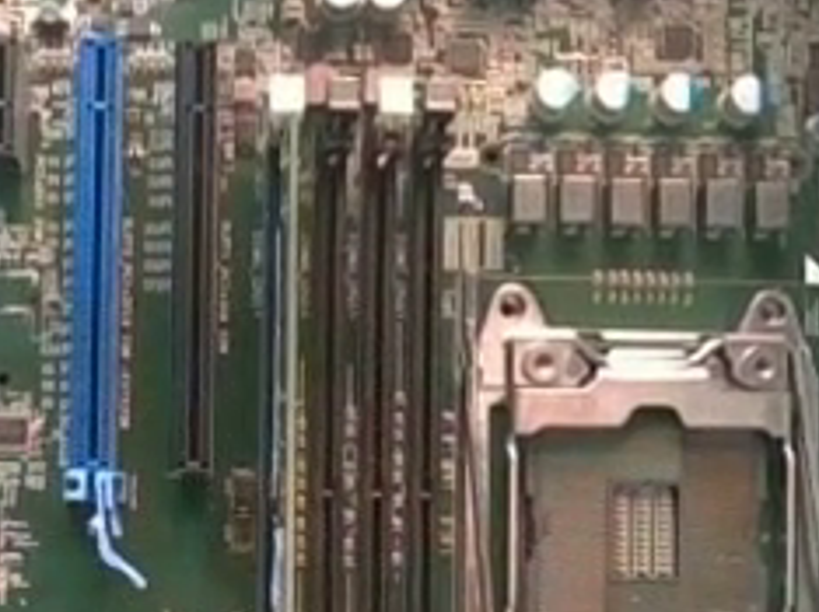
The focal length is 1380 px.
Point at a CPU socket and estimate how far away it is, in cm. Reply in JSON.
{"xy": [642, 536], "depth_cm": 29.0}
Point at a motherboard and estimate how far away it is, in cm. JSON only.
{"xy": [285, 386], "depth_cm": 28.6}
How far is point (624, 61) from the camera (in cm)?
29.7
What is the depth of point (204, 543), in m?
0.29
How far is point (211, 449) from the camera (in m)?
0.29
